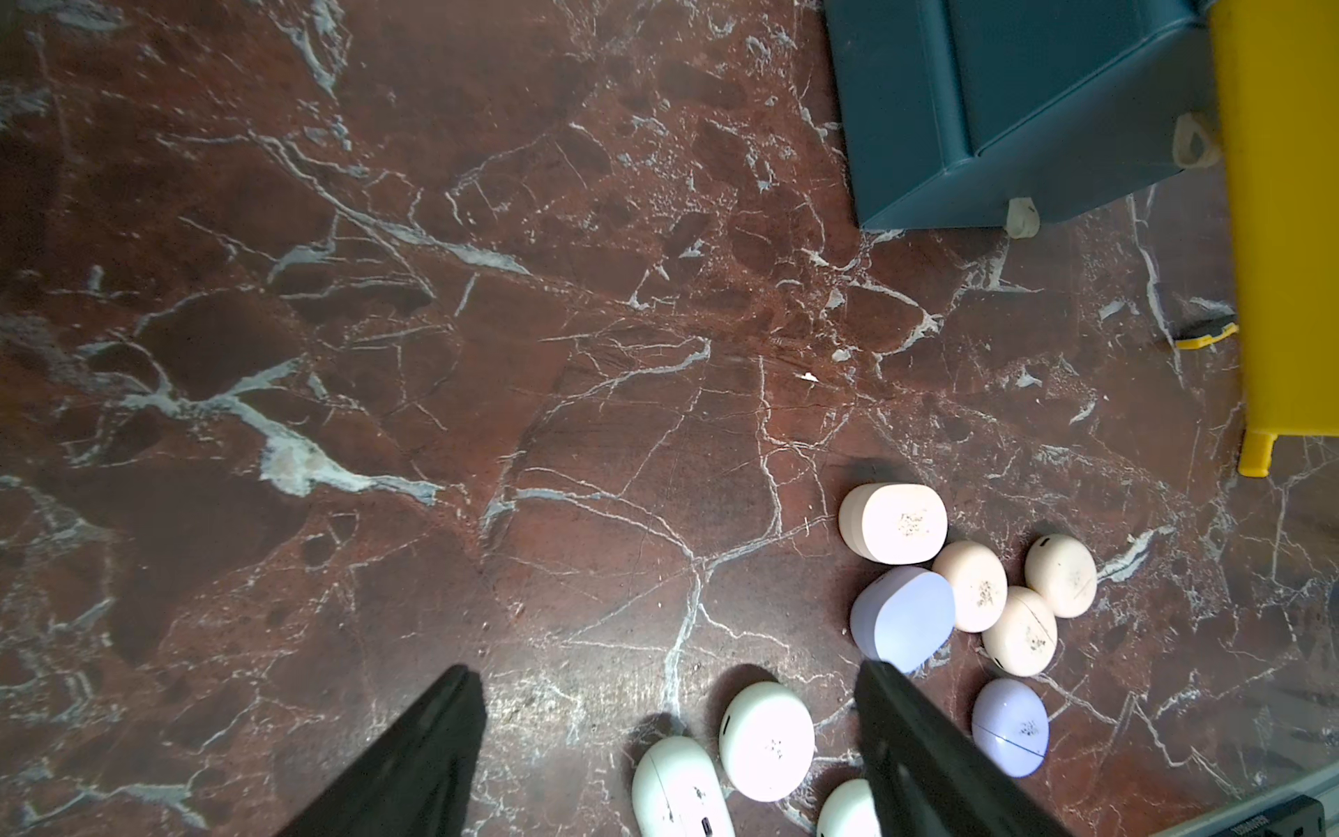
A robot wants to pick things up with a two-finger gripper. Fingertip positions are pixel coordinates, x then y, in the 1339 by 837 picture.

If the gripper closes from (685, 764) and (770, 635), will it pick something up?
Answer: No

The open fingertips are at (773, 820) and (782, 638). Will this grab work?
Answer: Yes

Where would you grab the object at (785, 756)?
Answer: [[711, 793], [799, 670]]

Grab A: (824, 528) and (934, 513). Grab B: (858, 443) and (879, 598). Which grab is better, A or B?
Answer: A

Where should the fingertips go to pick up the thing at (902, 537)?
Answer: [[827, 541], [905, 465]]

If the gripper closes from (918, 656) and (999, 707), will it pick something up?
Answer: No

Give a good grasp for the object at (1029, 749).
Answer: [[985, 790], [1038, 675]]

